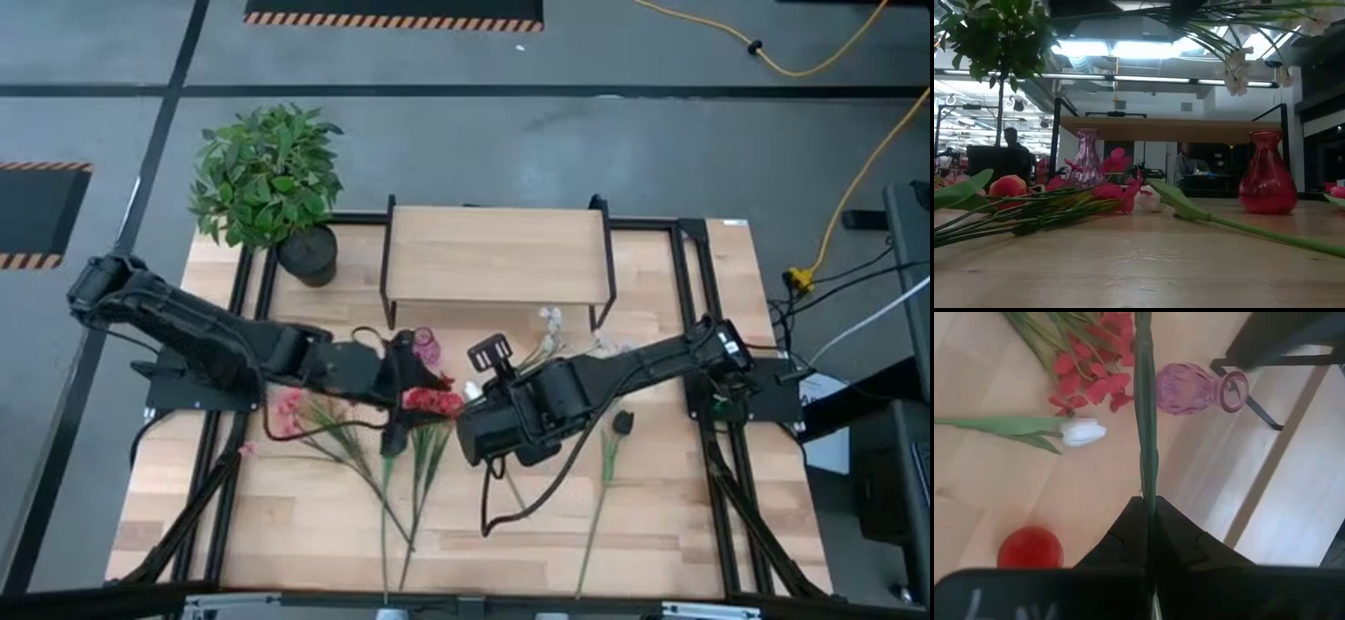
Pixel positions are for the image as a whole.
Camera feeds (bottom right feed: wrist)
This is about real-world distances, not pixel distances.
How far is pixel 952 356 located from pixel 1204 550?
0.840 feet

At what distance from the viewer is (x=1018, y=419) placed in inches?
9.63

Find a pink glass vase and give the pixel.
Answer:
[1198, 389]

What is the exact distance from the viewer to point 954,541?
0.844 ft

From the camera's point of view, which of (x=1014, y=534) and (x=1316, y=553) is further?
(x=1316, y=553)

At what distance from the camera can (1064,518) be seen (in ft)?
1.058

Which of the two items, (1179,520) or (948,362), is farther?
(948,362)

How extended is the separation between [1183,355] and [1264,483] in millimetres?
186

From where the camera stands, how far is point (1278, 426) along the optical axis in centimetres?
51.6

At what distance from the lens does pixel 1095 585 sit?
0.033 m

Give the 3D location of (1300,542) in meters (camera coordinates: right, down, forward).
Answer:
(0.186, 0.089, 0.342)

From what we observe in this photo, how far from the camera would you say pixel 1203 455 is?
0.429 m

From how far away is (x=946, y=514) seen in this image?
24.7 cm

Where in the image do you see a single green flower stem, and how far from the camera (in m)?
(1144, 414), 0.095 m

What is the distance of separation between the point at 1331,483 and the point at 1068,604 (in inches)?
15.20

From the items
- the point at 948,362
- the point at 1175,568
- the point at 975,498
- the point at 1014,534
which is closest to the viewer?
the point at 1175,568

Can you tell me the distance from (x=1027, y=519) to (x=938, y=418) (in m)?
0.134

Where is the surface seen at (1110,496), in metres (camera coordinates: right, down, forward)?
(-0.037, 0.039, 0.353)

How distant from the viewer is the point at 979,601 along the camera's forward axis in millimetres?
32
